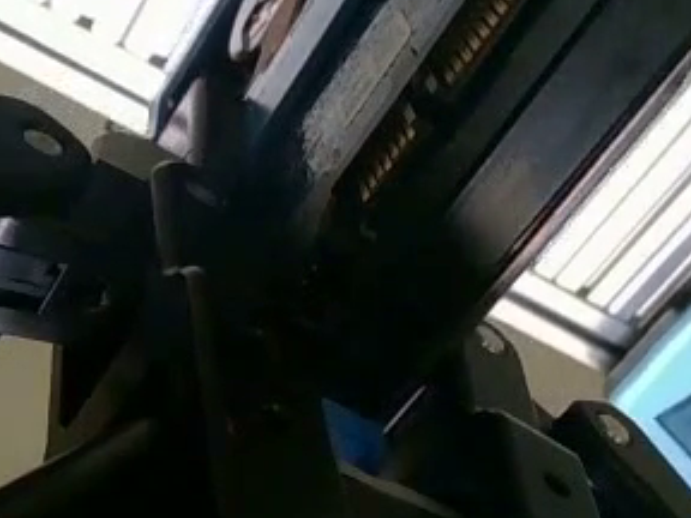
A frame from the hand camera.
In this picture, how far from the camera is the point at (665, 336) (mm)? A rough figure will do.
About 539 millimetres
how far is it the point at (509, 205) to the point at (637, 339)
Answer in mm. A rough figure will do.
About 497 millimetres
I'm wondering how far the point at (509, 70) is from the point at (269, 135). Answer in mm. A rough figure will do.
About 44 millimetres
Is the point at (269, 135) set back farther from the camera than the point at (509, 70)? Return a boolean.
True
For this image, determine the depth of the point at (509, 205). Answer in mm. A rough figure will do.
About 112 millimetres
